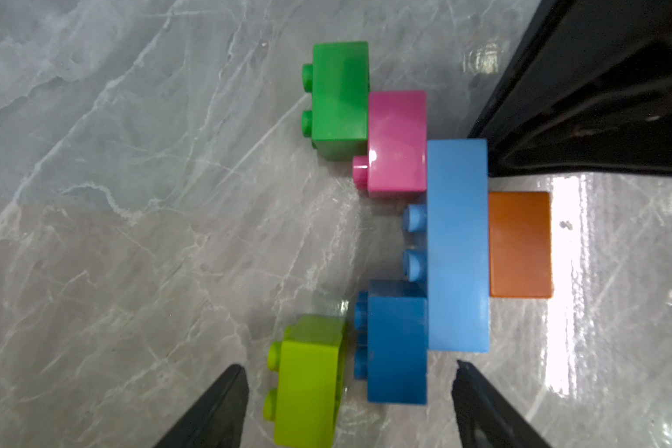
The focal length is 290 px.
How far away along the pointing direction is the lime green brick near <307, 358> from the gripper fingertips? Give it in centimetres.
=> 0.6 centimetres
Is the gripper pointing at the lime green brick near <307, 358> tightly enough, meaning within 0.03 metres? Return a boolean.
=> True
